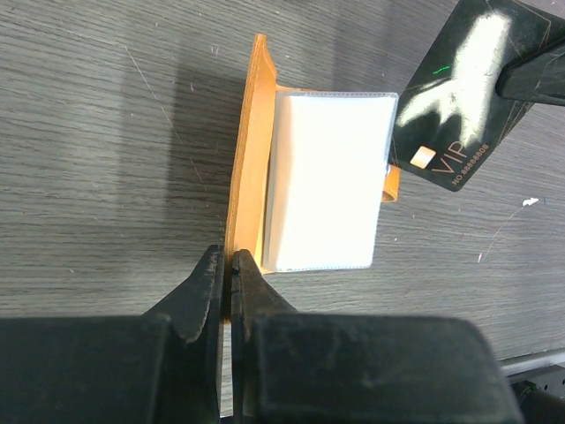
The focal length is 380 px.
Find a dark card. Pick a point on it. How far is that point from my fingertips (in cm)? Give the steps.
Where the fingertips would meet: pixel (225, 260), depth ≈ 14.9 cm
Dark card: pixel (454, 118), depth ≈ 18.1 cm
Ahead = object depth - fingertip depth = 18.1 - 14.9 = 3.2 cm
Right of the fingertips ≈ 10.9 cm
Down from the fingertips ≈ -6.4 cm
Straight-line distance = √(ahead² + right² + down²) = √(3.2² + 10.9² + (-6.4)²) = 13.0 cm
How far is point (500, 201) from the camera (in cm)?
32.8
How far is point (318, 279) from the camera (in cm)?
23.6
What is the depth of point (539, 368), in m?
0.39
